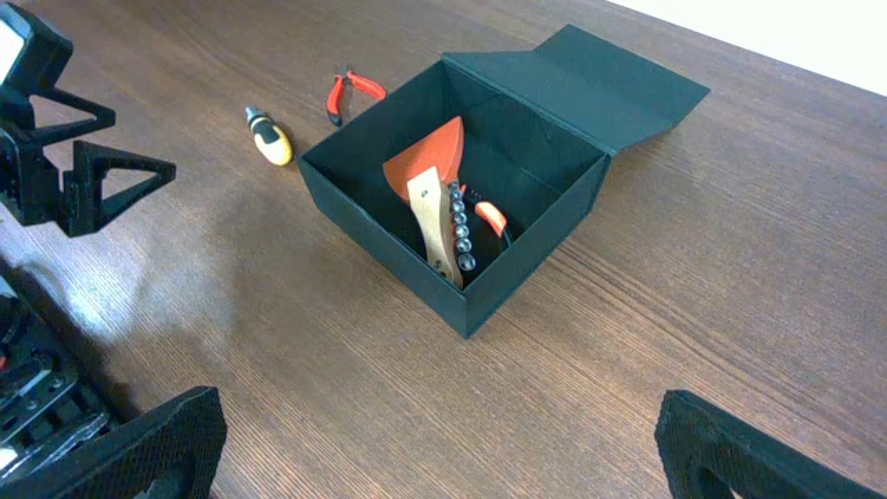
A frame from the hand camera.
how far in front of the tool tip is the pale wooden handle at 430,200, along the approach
318 millimetres.
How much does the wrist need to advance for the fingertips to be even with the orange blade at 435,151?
Looks like 364 millimetres.
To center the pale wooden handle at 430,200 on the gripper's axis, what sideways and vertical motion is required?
Shift 11 millimetres left and 59 millimetres down.
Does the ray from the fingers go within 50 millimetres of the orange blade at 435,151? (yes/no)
yes
